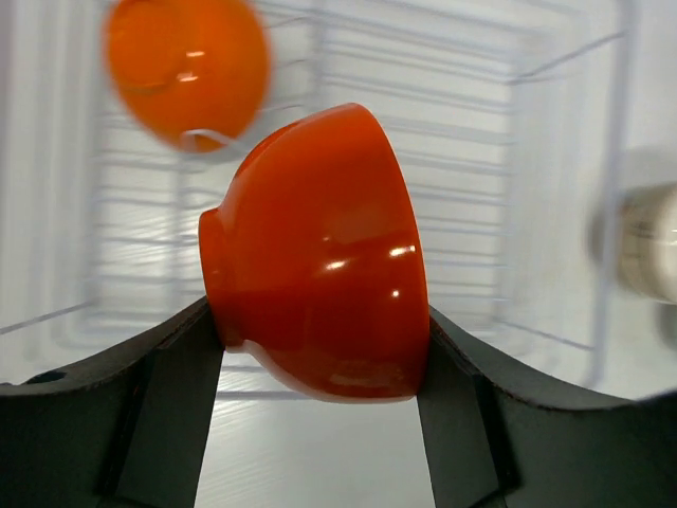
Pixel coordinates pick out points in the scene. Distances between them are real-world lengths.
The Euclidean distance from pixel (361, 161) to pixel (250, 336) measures 6cm.
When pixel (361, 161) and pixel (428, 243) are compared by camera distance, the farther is pixel (428, 243).
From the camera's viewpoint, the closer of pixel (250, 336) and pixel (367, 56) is pixel (250, 336).
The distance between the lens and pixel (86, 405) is 6cm.
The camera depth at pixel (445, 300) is 40cm.
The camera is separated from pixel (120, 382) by 7cm.
